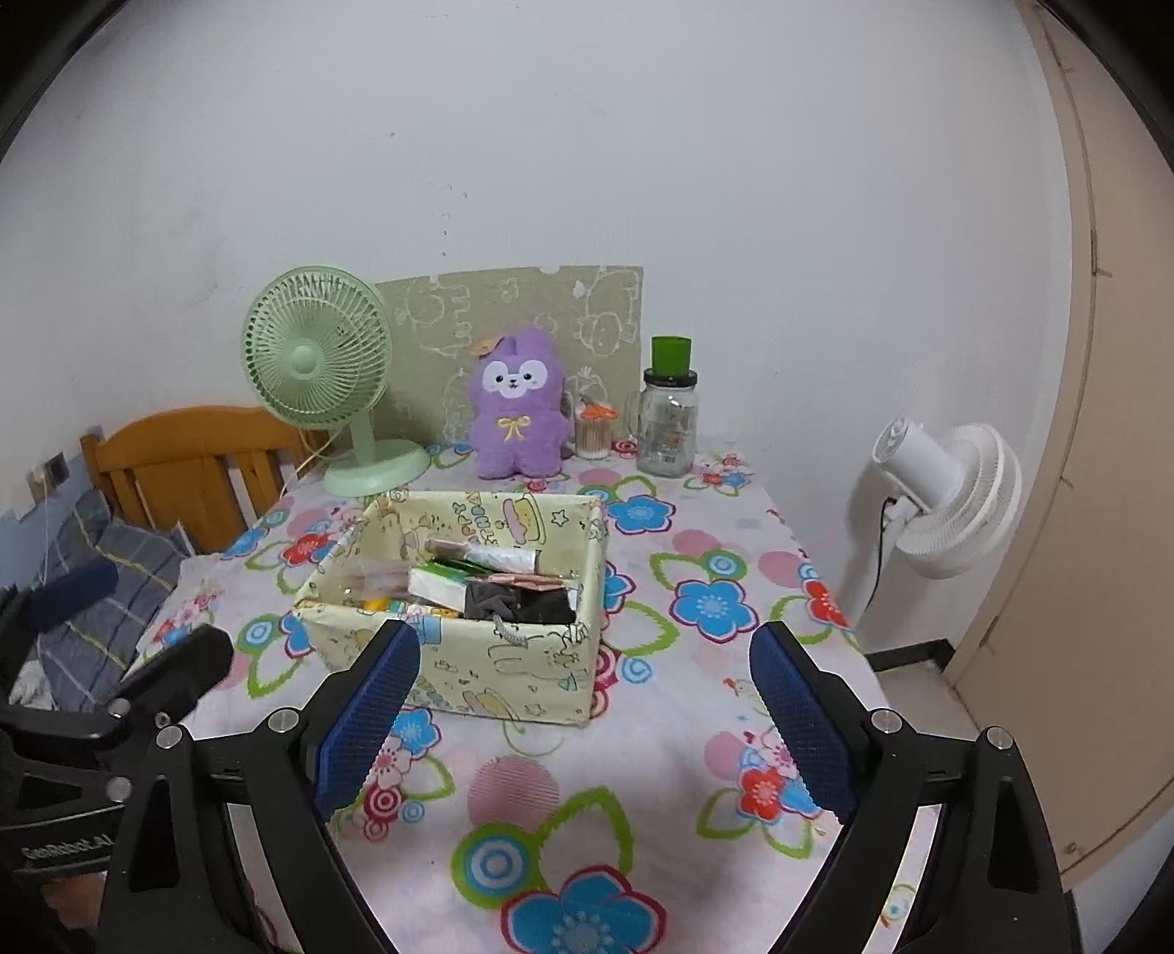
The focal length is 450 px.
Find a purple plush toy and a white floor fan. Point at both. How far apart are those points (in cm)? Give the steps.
Purple plush toy: pixel (519, 432), depth ≈ 59.3 cm
White floor fan: pixel (960, 485), depth ≈ 54.2 cm
Offset across the image ≈ 69.5 cm
Depth offset = 59.3 - 54.2 = 5.1 cm
Total distance = √(offset across the image² + depth offset²) = √(69.5² + 5.1²) = 69.7 cm
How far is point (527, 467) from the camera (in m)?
0.610
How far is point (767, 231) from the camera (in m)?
0.569
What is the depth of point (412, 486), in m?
0.603
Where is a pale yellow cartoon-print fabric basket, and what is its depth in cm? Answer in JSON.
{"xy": [527, 674], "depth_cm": 25.1}
